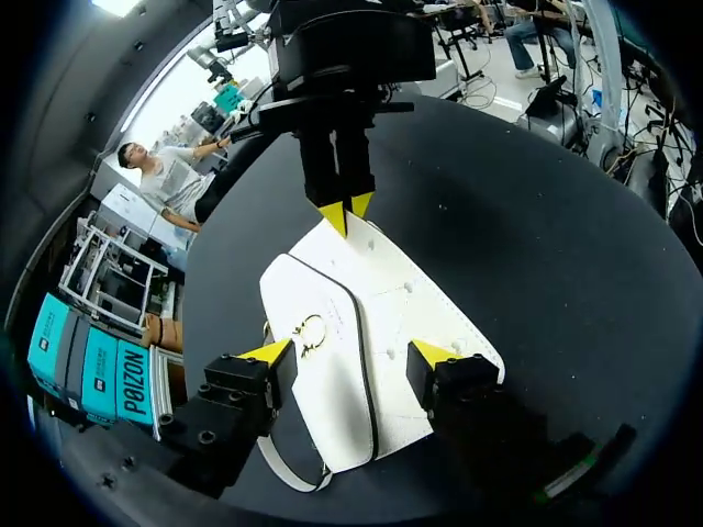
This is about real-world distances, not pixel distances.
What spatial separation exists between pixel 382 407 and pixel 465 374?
82 millimetres

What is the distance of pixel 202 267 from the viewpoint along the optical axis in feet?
1.633

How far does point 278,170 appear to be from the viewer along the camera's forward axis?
18.52 inches

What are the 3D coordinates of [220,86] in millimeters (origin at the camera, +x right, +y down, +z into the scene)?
(-2321, -3113, 2742)

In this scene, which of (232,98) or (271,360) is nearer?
(271,360)

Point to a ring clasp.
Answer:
(310,331)

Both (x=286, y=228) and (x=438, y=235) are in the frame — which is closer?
(x=438, y=235)

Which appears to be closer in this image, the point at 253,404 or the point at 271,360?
the point at 253,404

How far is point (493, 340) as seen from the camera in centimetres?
14.2

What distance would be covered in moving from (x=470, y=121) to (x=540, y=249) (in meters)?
0.204

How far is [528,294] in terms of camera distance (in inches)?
5.50

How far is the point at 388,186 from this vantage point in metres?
0.267

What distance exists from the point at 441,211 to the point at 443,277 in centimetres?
6.9

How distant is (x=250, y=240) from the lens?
395 millimetres

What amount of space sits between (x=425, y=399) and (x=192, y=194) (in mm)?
1767

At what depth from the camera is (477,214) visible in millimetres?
191

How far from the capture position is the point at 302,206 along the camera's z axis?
1.135ft

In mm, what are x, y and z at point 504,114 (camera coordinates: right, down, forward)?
(1150, -1100, 1194)
